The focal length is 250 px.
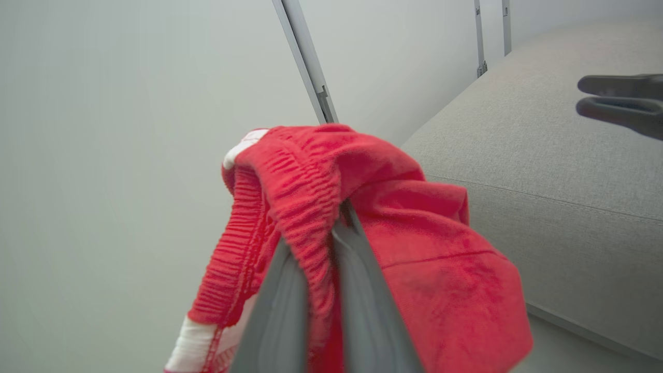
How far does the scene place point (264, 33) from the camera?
0.606m

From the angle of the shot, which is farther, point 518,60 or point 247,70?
point 518,60

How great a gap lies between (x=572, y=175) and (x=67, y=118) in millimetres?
792

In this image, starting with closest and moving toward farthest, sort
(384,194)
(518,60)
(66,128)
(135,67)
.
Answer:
(384,194) < (66,128) < (135,67) < (518,60)

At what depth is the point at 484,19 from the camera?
128.0 centimetres

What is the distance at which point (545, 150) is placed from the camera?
1.285 ft

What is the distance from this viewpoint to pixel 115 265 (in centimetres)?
47.8

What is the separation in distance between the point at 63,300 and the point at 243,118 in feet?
1.623

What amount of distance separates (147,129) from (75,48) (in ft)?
0.539

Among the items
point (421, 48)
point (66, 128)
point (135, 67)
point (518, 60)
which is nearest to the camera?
point (66, 128)

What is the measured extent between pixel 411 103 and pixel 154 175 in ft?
3.030

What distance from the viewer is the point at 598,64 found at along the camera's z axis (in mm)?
548

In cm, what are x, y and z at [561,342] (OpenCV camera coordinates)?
(44.0, 31.6, 45.7)

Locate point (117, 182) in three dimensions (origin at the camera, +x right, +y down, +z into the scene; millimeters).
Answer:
(-405, 9, 463)

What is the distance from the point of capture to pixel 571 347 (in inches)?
17.45

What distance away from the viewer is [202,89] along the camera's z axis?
537 millimetres

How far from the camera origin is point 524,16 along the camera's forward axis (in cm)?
114.2

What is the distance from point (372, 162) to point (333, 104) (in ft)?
2.354

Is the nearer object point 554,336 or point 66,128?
point 66,128

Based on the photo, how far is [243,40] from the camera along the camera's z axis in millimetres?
576

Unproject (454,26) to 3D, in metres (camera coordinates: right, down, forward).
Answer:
(0.567, -0.701, 1.154)

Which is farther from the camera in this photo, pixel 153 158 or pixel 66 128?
pixel 153 158

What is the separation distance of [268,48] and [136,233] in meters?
0.506
